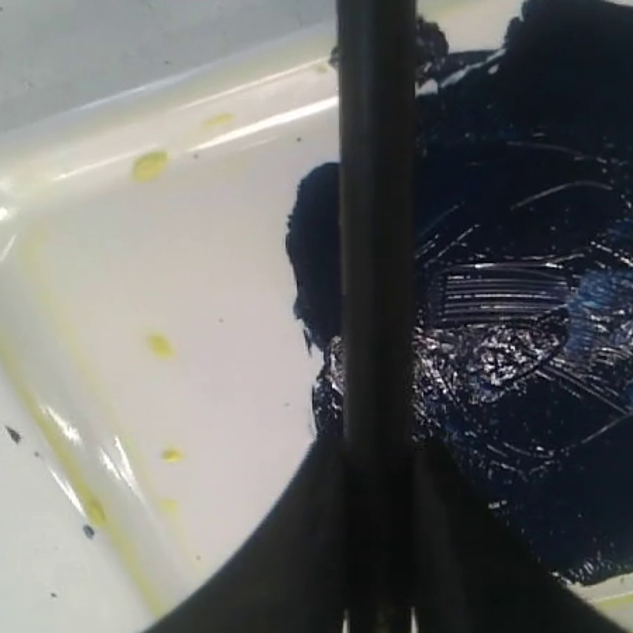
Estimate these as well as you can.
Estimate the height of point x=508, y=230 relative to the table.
0.0 centimetres.
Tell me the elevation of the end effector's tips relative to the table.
6.2 centimetres.
